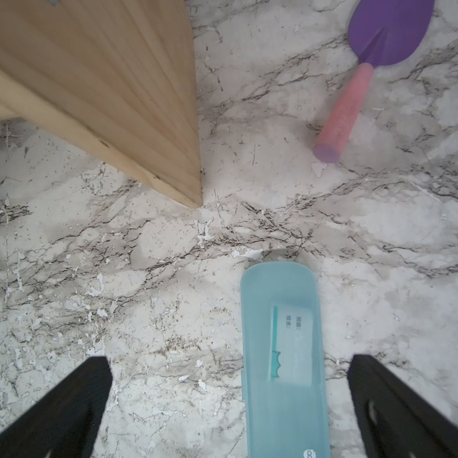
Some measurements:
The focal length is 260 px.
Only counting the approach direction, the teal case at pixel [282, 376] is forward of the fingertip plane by 10 cm.
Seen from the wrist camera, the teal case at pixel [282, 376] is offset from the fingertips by 6 cm right.
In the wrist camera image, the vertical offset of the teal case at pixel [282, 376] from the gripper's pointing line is 14 cm down.
